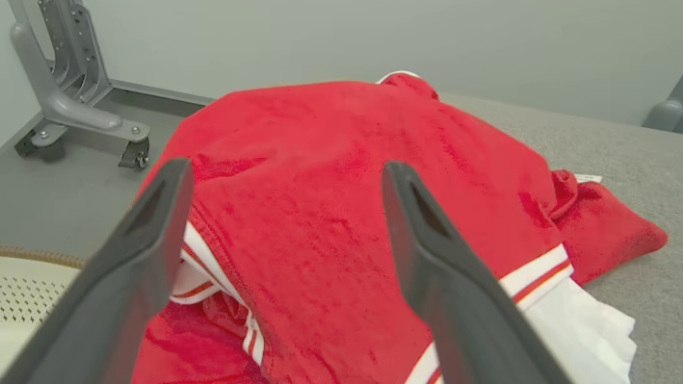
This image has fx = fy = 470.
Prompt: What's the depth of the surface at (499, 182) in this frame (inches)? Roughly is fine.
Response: 11

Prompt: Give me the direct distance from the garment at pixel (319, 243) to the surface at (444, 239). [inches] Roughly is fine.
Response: 6

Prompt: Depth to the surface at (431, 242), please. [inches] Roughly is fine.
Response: 3

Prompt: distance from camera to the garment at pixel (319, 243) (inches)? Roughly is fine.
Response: 9

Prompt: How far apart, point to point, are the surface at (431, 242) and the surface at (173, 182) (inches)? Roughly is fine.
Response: 2

